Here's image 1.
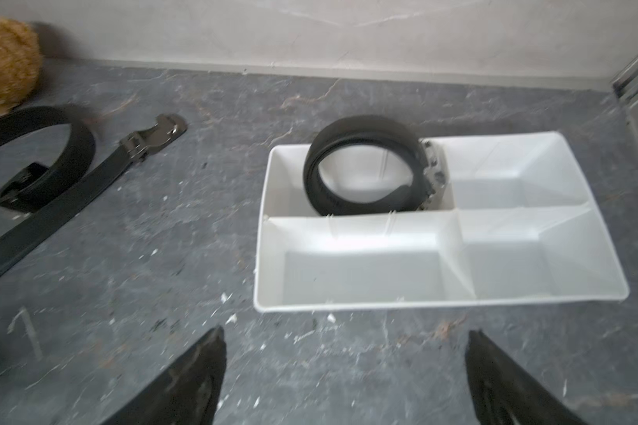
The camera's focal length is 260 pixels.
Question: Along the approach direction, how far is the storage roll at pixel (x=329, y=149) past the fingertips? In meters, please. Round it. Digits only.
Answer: 0.18

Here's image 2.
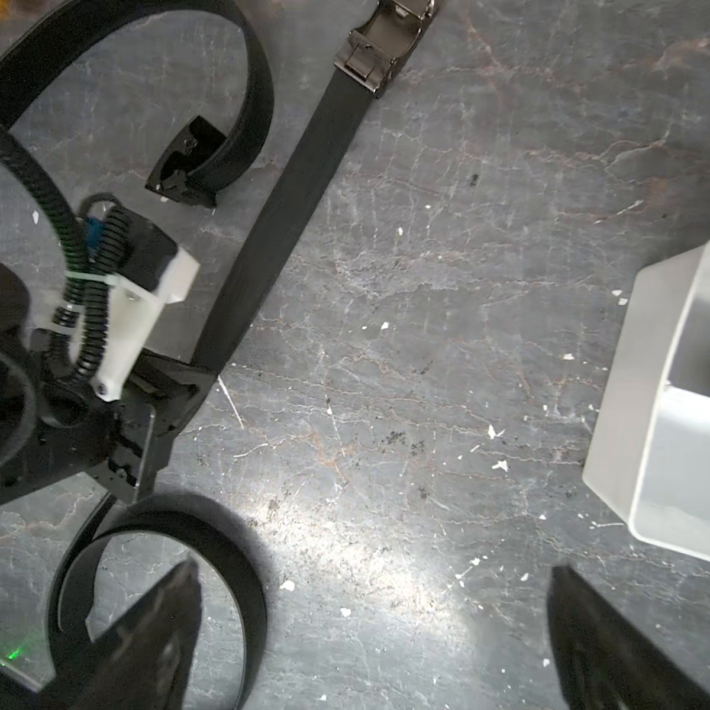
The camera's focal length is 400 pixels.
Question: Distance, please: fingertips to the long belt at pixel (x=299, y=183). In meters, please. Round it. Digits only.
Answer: 0.29

